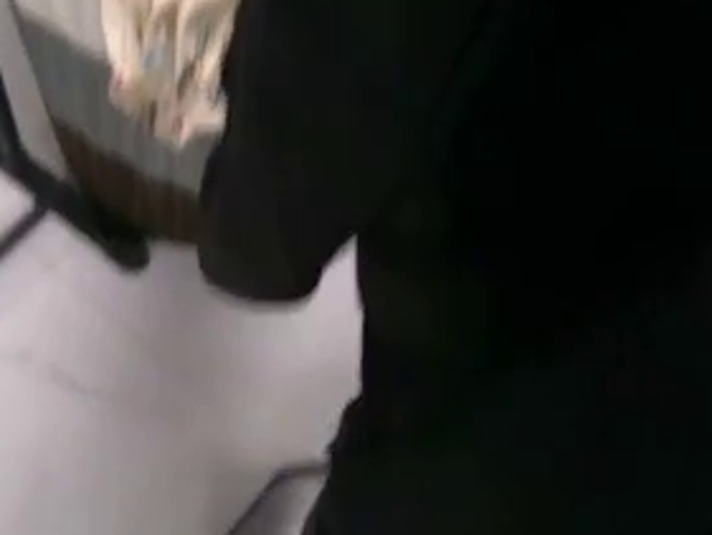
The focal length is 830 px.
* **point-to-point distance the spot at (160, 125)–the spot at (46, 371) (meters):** 0.392
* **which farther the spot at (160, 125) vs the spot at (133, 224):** spot at (133, 224)
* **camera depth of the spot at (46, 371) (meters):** 0.882
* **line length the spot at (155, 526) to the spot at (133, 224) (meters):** 0.348
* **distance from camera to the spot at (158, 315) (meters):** 0.944
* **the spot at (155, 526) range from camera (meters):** 0.835
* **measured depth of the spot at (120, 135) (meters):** 0.782
